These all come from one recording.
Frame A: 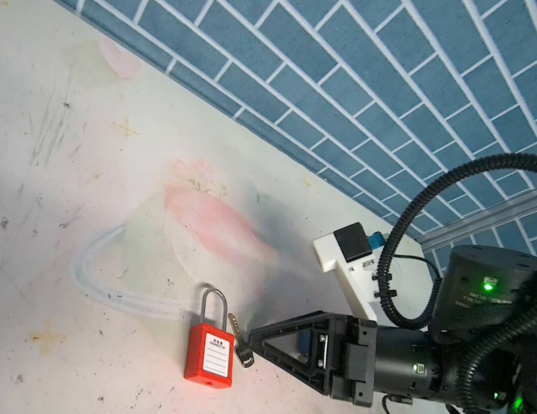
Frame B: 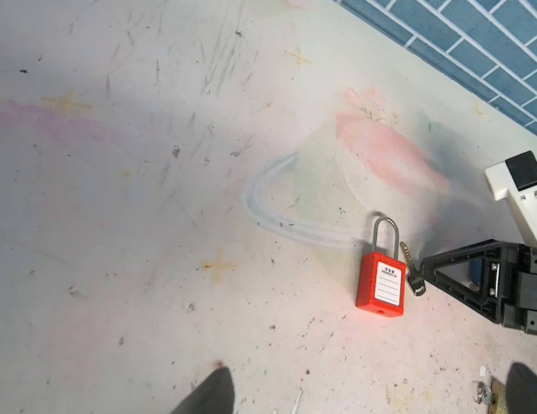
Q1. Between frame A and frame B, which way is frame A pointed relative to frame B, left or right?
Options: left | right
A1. right

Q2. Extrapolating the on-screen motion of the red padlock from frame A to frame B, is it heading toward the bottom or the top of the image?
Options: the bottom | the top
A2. the top

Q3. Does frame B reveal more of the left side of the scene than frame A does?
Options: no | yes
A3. yes

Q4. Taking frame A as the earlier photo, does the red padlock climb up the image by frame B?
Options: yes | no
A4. yes

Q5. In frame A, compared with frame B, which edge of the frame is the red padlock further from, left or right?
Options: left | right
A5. right

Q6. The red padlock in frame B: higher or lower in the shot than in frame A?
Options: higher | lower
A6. higher

